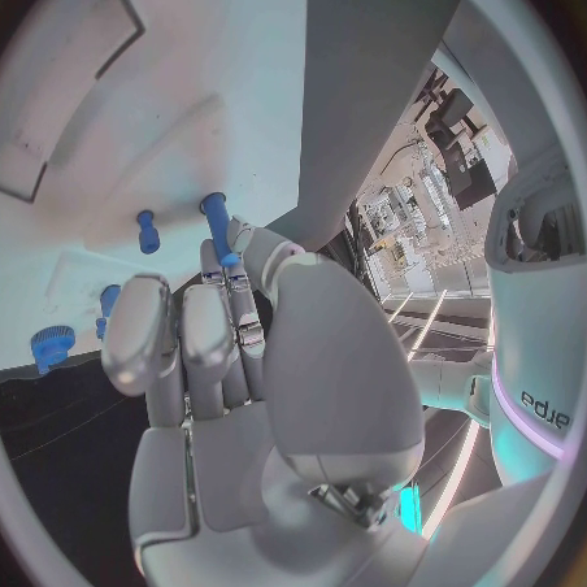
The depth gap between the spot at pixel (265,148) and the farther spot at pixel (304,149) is 27mm.
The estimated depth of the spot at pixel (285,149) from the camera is 128mm.
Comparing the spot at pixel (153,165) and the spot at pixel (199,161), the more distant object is the spot at pixel (199,161).
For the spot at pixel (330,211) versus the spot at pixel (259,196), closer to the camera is the spot at pixel (259,196).
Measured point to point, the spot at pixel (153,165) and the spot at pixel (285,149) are 101mm apart.
